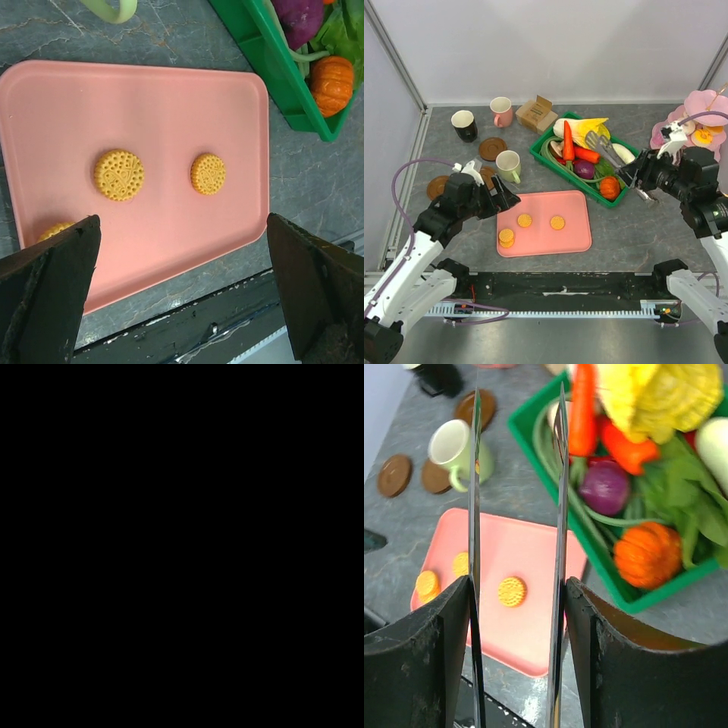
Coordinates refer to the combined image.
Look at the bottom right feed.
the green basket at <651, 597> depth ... 0.34 m
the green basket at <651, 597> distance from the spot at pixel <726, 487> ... 0.15 m
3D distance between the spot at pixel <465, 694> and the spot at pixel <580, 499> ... 0.35 m
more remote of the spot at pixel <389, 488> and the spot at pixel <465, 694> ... The spot at pixel <389, 488>
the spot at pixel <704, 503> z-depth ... 0.34 m
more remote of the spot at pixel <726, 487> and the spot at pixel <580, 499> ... The spot at pixel <580, 499>
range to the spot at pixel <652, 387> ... 0.36 m
